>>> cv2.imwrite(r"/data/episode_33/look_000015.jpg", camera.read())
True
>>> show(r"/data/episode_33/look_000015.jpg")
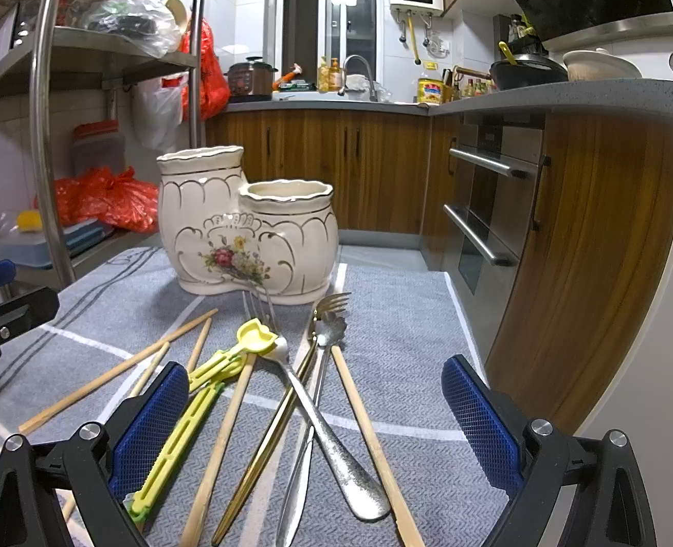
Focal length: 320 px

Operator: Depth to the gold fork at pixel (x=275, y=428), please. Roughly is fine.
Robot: About 0.16 meters from the camera.
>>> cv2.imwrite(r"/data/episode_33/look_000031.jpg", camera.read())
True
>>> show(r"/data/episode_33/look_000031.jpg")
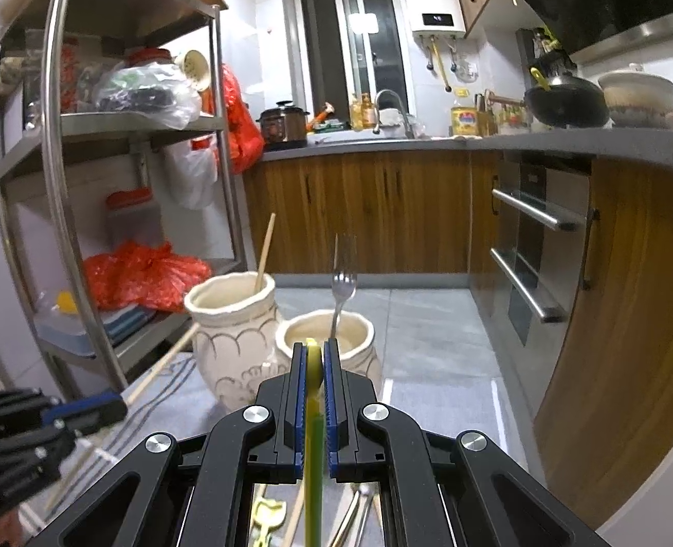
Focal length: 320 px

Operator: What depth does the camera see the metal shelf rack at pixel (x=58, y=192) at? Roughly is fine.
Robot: The camera is 0.33 meters from the metal shelf rack at pixel (x=58, y=192).
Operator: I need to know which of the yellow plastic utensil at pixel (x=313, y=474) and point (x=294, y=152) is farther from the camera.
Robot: I think point (x=294, y=152).
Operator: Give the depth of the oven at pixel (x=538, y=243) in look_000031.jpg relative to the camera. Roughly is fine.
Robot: It's 0.70 meters away.
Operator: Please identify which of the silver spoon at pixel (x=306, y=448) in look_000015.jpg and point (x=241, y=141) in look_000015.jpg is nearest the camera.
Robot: The silver spoon at pixel (x=306, y=448) in look_000015.jpg is closer to the camera.
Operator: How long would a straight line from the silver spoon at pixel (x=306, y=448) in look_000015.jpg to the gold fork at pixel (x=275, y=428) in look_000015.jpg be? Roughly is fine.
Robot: Straight line: 0.02 meters.
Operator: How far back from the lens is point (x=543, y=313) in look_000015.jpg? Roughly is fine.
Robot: It's roughly 0.50 meters from the lens.
